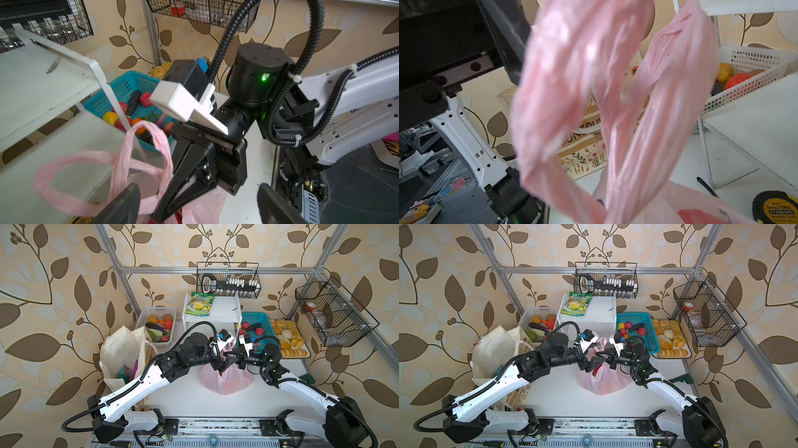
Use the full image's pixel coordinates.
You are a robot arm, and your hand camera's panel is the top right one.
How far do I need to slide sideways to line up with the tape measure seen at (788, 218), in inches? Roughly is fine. About 10 in to the right, I think.
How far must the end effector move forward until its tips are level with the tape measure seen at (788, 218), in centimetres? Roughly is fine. Something like 11 cm.
